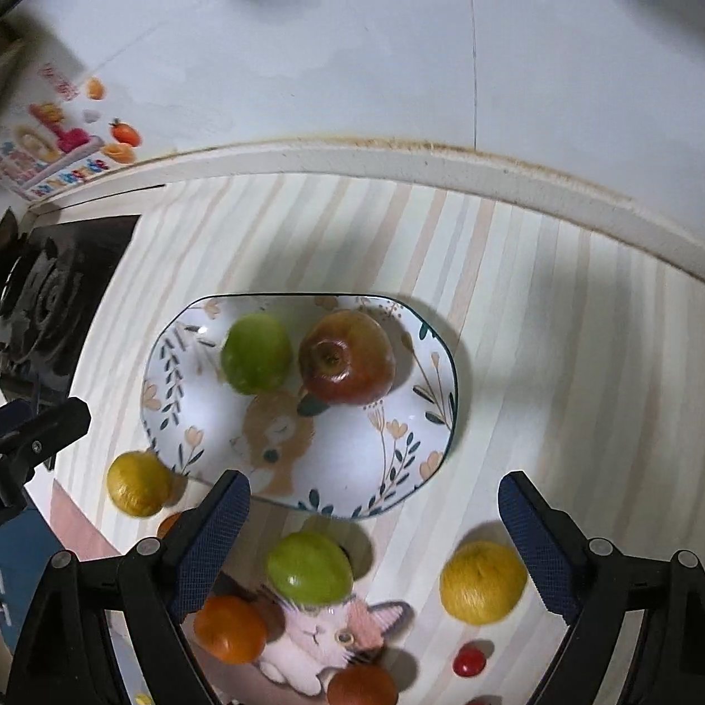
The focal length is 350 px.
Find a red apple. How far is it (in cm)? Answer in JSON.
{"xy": [345, 357], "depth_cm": 20.3}
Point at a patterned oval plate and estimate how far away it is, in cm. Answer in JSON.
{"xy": [339, 461], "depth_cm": 24.6}
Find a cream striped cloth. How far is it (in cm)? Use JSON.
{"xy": [610, 377], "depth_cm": 22.6}
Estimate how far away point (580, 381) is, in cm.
23.1
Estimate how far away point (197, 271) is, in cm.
32.6
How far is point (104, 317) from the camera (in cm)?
35.2
